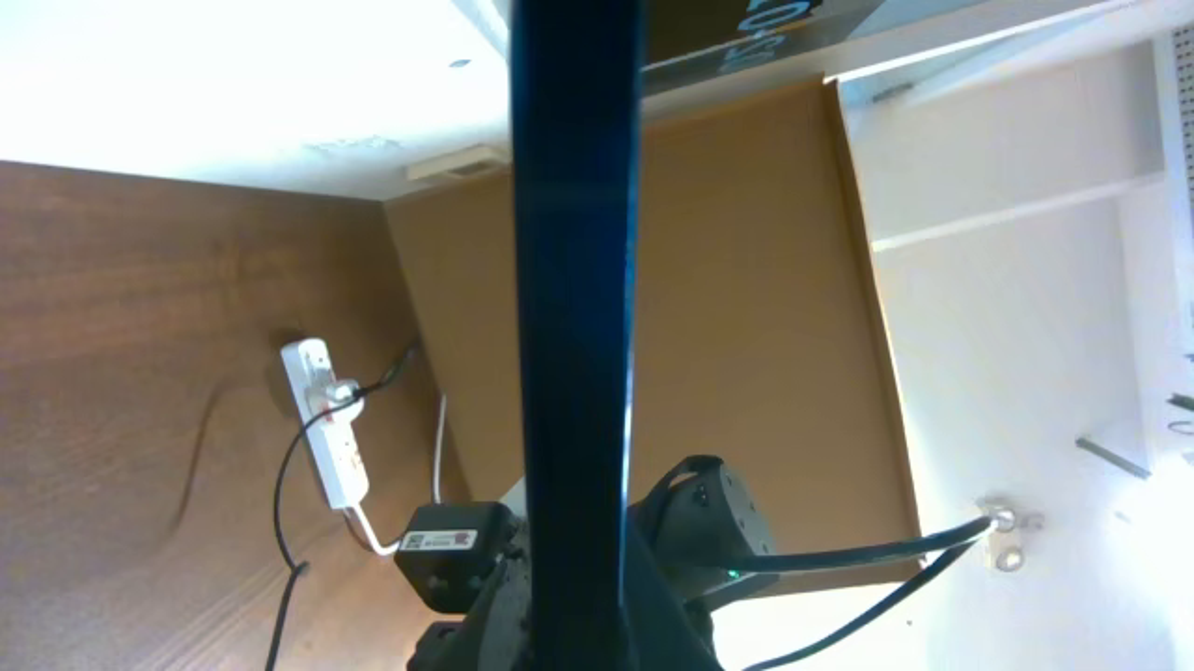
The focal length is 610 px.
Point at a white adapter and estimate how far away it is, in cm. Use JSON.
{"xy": [321, 392], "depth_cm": 71.6}
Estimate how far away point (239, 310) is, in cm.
65.3
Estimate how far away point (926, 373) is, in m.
2.540
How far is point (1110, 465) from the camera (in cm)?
255.3
